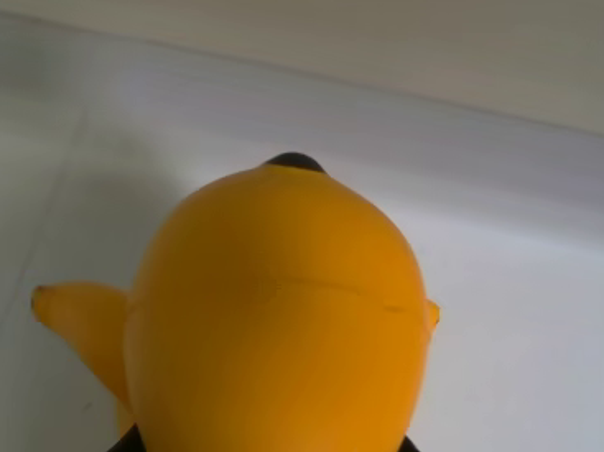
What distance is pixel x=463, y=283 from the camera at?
21.5 centimeters
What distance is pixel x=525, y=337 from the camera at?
20.9 centimeters
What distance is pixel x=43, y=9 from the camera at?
23.5 centimeters
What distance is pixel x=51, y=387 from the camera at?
16.8 centimeters
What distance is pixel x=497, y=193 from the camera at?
23.9 centimeters
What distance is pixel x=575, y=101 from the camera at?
25.3 centimeters
